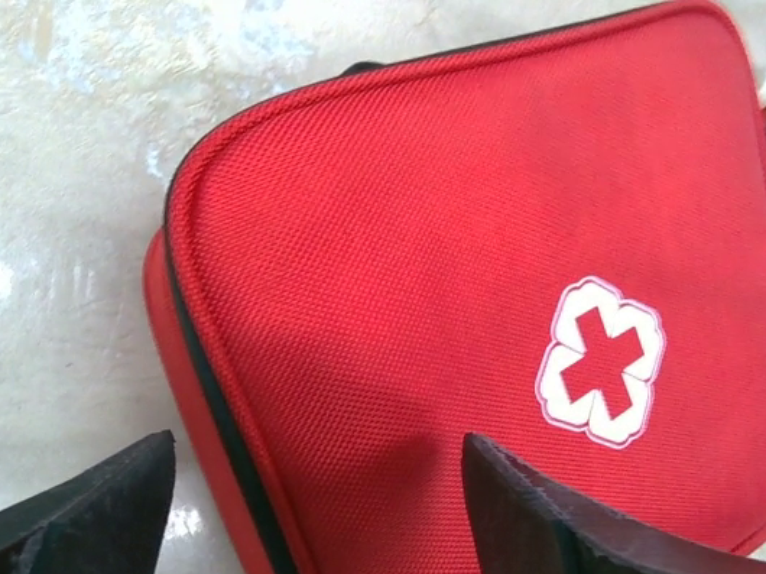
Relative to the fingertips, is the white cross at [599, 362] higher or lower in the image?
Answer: higher
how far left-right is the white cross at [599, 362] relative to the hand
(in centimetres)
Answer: right by 9.4 centimetres
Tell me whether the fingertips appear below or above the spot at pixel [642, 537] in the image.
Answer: above
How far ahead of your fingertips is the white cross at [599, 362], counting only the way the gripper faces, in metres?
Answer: 0.043 metres
